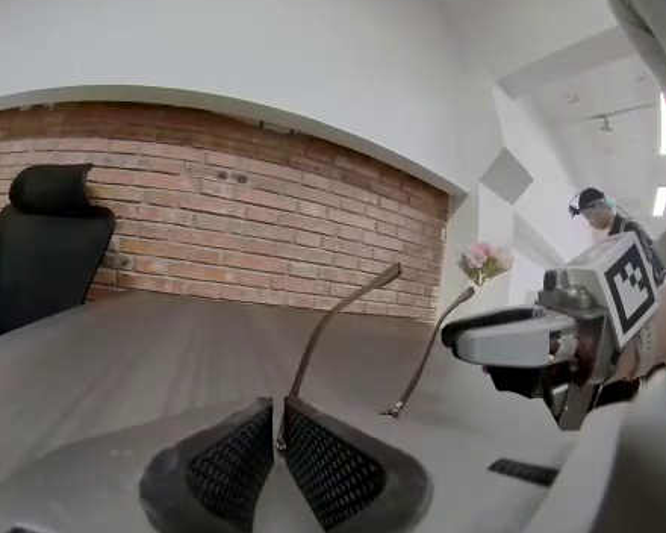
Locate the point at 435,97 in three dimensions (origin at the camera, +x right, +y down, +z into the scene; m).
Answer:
(0.574, -0.882, 1.061)

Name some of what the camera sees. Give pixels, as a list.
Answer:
- black office chair (43,256)

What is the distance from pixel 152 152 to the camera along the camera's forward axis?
60.5 cm

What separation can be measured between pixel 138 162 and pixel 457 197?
1.502 metres

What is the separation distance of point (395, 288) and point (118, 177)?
123.9cm

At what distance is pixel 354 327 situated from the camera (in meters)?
0.700

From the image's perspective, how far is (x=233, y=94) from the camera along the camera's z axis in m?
0.611

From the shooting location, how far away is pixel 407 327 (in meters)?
0.850

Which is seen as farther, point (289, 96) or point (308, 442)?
point (289, 96)

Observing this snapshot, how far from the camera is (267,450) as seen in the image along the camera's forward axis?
87 mm

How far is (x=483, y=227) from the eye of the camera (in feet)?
3.677

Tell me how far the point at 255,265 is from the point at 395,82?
1.053 m

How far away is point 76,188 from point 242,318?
0.638m

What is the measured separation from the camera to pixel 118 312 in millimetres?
344

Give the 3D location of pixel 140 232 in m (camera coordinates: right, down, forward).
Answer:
(-0.641, -0.127, 0.596)

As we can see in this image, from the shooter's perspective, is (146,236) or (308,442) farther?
(146,236)

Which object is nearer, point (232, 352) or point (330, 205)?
point (232, 352)

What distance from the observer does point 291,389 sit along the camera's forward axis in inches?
9.70
